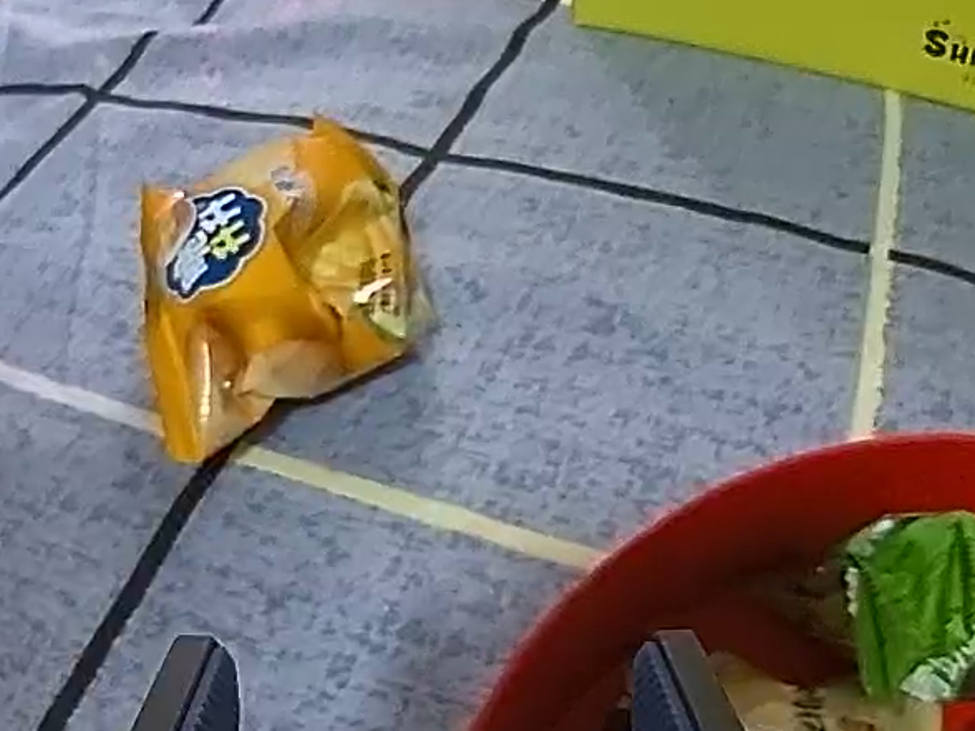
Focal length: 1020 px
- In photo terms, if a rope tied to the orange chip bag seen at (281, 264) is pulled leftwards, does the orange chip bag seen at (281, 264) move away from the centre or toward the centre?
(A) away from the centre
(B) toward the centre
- A
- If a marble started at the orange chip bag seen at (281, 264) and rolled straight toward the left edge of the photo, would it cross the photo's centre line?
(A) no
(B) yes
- A
